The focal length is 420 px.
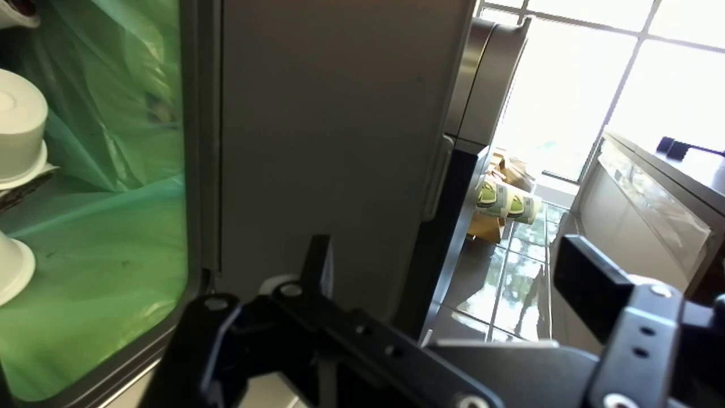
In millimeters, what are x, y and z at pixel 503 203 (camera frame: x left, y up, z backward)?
(-265, 4, -796)

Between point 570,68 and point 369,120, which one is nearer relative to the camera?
point 369,120

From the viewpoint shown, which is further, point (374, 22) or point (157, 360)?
point (157, 360)

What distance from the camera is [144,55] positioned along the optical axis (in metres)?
0.198

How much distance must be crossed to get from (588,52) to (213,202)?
3.622m

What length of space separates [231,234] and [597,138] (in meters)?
3.547

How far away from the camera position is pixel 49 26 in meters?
0.208

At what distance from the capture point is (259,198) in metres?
0.218

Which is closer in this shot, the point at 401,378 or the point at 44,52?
the point at 401,378

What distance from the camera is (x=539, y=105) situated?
3.409 metres

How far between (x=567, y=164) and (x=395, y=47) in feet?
12.070

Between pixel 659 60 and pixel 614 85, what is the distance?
308 mm

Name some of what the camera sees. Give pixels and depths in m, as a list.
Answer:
- green liner [129,237]: 0.239 m

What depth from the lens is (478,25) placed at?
0.421 m

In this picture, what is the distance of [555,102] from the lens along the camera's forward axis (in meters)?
3.348

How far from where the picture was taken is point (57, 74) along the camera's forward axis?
222 millimetres

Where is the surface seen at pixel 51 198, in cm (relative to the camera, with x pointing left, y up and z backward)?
(18.6, 0.4, -24.6)

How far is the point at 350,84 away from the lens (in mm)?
184
